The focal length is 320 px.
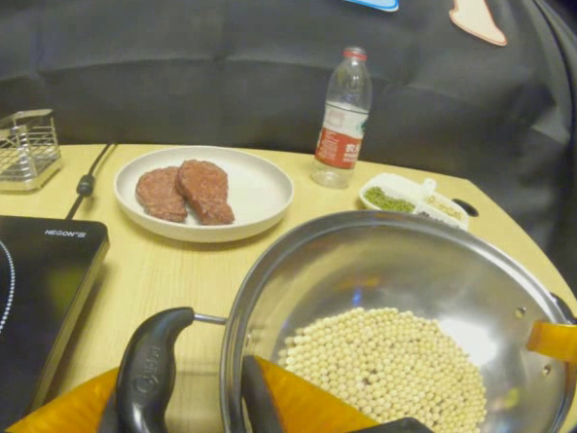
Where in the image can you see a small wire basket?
[24, 149]

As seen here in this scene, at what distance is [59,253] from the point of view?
6.72 inches

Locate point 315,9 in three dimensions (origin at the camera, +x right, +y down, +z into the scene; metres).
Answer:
(0.087, -0.400, 0.430)

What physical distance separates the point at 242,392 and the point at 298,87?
0.516 metres

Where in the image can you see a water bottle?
(342, 120)

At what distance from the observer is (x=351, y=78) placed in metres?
0.376

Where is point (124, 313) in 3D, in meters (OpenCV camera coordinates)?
(-0.122, 0.086, 0.203)

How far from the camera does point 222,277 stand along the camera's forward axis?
265 mm

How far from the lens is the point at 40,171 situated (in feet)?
1.054

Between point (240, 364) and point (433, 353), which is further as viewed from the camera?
point (433, 353)

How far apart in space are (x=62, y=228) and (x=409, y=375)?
0.298 meters

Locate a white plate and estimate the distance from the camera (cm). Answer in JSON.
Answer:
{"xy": [263, 187], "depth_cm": 40.2}

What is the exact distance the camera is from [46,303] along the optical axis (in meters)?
0.134

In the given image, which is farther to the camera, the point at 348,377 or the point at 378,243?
the point at 378,243

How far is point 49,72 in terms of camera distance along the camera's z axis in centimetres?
36.5

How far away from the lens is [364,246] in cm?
23.7

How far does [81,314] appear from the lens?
18.8cm

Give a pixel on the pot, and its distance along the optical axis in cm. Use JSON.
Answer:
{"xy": [427, 266], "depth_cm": 25.5}

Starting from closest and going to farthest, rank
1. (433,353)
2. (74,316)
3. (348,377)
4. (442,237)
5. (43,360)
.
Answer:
(43,360) < (74,316) < (348,377) < (433,353) < (442,237)

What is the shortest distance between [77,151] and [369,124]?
1.725ft

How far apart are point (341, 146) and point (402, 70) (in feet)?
0.905
